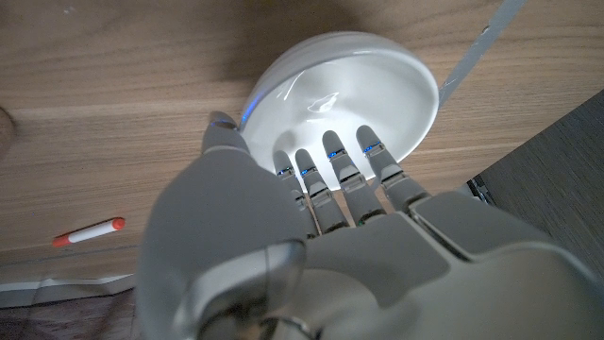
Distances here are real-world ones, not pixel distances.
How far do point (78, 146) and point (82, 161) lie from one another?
2.5 cm

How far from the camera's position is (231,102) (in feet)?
0.62

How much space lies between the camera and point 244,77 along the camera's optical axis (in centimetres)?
17.0

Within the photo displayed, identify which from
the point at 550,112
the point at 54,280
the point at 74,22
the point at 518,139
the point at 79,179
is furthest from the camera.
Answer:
the point at 54,280

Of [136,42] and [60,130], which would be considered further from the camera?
[60,130]

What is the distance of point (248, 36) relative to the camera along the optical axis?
5.71 inches

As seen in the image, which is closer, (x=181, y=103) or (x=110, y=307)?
(x=181, y=103)

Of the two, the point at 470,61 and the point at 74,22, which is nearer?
the point at 74,22

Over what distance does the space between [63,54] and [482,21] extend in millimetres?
298

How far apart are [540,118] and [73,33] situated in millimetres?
484

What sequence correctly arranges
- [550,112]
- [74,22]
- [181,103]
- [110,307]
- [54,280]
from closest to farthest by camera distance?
[74,22], [181,103], [550,112], [54,280], [110,307]

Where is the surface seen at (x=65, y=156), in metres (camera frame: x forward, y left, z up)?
(0.211, 0.240, 0.022)

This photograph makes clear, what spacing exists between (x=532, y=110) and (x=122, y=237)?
0.68 metres

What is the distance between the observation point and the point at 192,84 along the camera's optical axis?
16.8cm

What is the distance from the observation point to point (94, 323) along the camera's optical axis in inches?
23.39

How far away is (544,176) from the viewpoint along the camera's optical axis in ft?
4.13

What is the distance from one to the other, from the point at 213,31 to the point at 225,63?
2.1cm

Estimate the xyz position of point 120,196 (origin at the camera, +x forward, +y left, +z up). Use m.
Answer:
(0.287, 0.251, -0.021)

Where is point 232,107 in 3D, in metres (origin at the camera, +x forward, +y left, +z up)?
(0.192, 0.065, 0.062)

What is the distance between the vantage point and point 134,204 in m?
0.31

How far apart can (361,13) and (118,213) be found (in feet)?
1.34

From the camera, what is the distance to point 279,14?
137 millimetres

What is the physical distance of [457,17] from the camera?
0.15 metres
